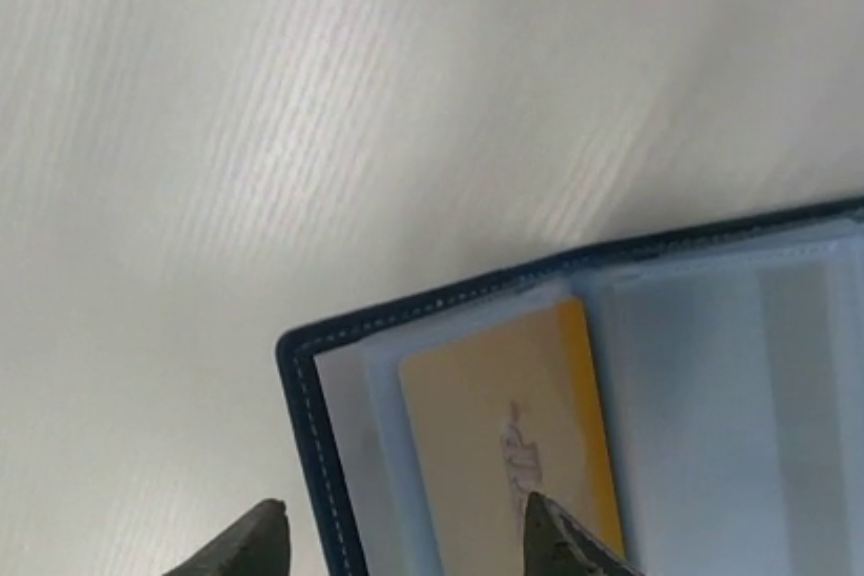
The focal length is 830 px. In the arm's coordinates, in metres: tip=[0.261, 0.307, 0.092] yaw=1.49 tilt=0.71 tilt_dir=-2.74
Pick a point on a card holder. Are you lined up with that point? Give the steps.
Card holder: at (776, 293)
Going straight down, the gripper lands at: (464, 464)
Offset right in the picture ≈ 0.059 m
Offset up in the picture ≈ 0.037 m
Picture right, in the arm's axes = (cos(yaw), sin(yaw)) = (cos(1.49), sin(1.49)) = (0.081, 0.997)
Picture up, in the arm's axes = (-sin(yaw), cos(yaw)) = (-0.997, 0.081)
Move = offset right * picture right + offset up * picture up = 0.059 * (0.081, 0.997) + 0.037 * (-0.997, 0.081) = (-0.032, 0.062) m
Goal = tip + move = (0.261, 0.307) + (-0.032, 0.062) = (0.229, 0.369) m
Distance to move = sqrt((-0.032)^2 + 0.062^2) = 0.070 m
Lined up (within 0.02 m)? 0.070 >= 0.02, so no
